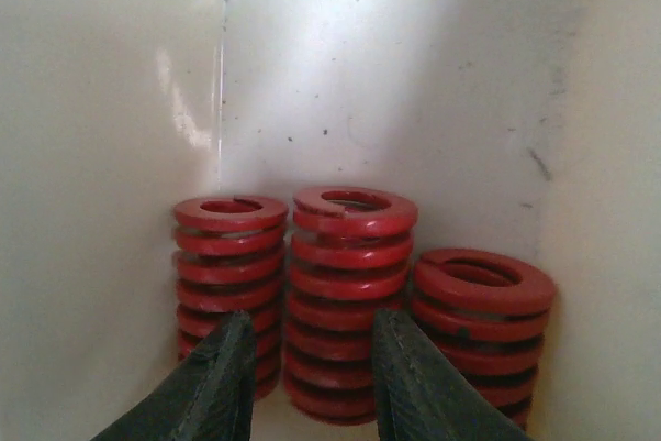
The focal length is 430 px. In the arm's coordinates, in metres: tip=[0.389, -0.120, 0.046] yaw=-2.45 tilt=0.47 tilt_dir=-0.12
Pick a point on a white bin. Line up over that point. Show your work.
White bin: at (469, 75)
Where the gripper would land: (334, 335)
Error right in the picture ≈ 0.030 m
Error up in the picture ≈ 0.064 m
Picture right, in the arm's axes = (cos(yaw), sin(yaw)) = (cos(-2.45), sin(-2.45)) = (-0.770, -0.638)
Picture up, in the arm's axes = (-sin(yaw), cos(yaw)) = (0.638, -0.770)
Move = error right · picture right + error up · picture up = 0.030 · (-0.770, -0.638) + 0.064 · (0.638, -0.770) = (0.018, -0.068) m
Goal = tip + move = (0.389, -0.120) + (0.018, -0.068) = (0.407, -0.188) m
Distance to move = √(0.018² + (-0.068)²) = 0.070 m
Already lined up (within 0.02 m)? 0.070 ≥ 0.02, so no
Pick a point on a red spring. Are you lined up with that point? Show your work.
Red spring: at (351, 242)
Where the gripper would land: (334, 335)
Error right in the picture ≈ 0.003 m
Error up in the picture ≈ 0.022 m
Picture right, in the arm's axes = (cos(yaw), sin(yaw)) = (cos(-2.45), sin(-2.45)) = (-0.770, -0.638)
Picture up, in the arm's axes = (-sin(yaw), cos(yaw)) = (0.638, -0.770)
Move = error right · picture right + error up · picture up = 0.003 · (-0.770, -0.638) + 0.022 · (0.638, -0.770) = (0.012, -0.019) m
Goal = tip + move = (0.389, -0.120) + (0.012, -0.019) = (0.401, -0.139) m
Distance to move = √(0.012² + (-0.019)²) = 0.022 m
Lined up (within 0.02 m)? 0.022 ≥ 0.02, so no
